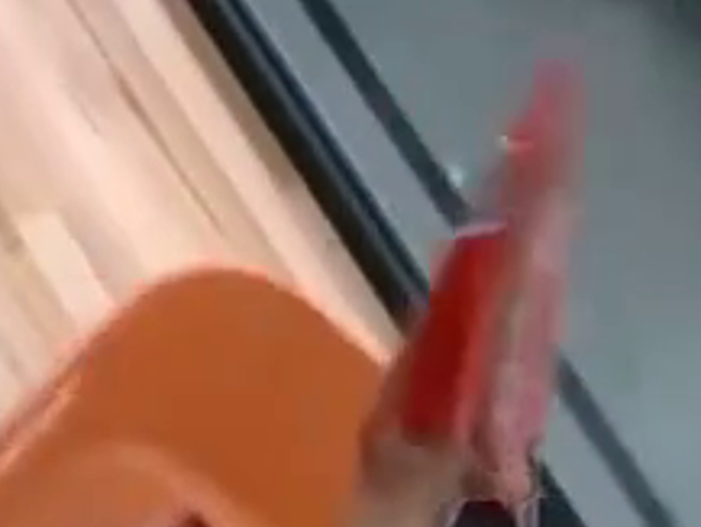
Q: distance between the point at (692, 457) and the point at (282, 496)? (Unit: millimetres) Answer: Close to 1769 mm.
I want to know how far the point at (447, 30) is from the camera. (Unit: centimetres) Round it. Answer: Maybe 216 cm.
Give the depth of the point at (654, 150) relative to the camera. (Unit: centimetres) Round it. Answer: Roughly 238 cm from the viewpoint.
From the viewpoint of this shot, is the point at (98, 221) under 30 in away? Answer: yep
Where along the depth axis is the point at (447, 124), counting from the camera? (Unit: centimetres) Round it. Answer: Close to 204 cm.
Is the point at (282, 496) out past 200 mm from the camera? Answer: yep
